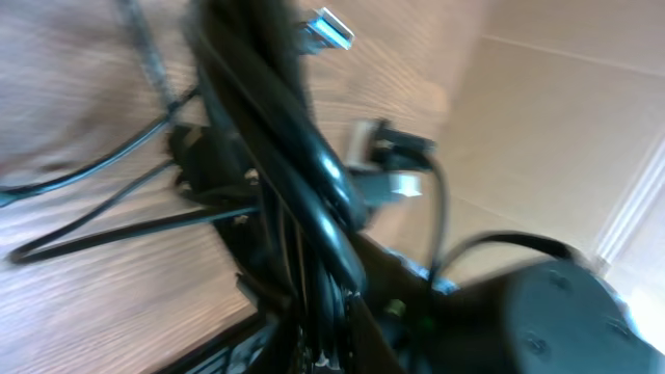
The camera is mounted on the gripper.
Q1. Tell me the distance between the camera and point (617,340).
A1. approximately 11.8 centimetres

Q2. What's the as-the-crow-flies distance from point (476,343) to point (41,341)?
A2. approximately 25.8 centimetres

Q3. What distance is point (75,293) from the camera at?
A3. approximately 21.9 centimetres

Q4. Which is closer to the camera if you compare point (120,213) and point (476,343)?
A4. point (476,343)

Q5. Is point (41,341) at less than 10 centimetres from the camera? (Y/N)
A5. N

